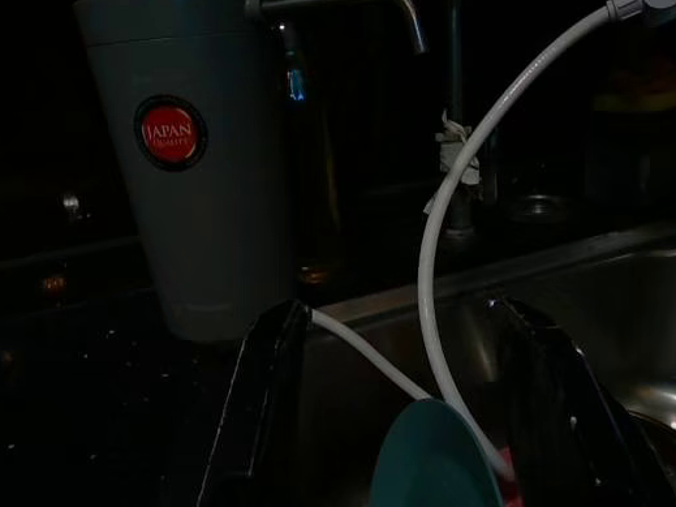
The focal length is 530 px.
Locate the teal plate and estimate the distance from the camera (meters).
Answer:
[433,493], 0.356 meters

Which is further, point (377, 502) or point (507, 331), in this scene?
point (377, 502)

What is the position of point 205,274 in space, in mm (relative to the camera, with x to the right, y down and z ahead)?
(-92, 15, 376)

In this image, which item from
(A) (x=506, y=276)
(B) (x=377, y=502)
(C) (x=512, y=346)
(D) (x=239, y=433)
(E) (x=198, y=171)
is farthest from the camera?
(A) (x=506, y=276)

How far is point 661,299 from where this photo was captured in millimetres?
532

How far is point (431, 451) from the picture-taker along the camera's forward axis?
1.183ft

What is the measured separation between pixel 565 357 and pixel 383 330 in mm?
387

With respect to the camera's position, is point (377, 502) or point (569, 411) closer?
point (569, 411)

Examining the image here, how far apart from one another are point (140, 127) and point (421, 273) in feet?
0.67

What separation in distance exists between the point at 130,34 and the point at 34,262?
0.26 m

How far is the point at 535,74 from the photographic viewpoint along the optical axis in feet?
1.24

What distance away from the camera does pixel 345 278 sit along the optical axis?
49.4 cm

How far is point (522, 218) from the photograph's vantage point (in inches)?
22.37

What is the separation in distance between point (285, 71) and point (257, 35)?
79 millimetres

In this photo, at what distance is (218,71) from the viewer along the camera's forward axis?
0.33 meters

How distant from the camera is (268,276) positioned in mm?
399

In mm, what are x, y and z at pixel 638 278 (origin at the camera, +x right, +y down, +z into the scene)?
(310, 26, 530)

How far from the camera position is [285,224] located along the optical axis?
1.331 ft
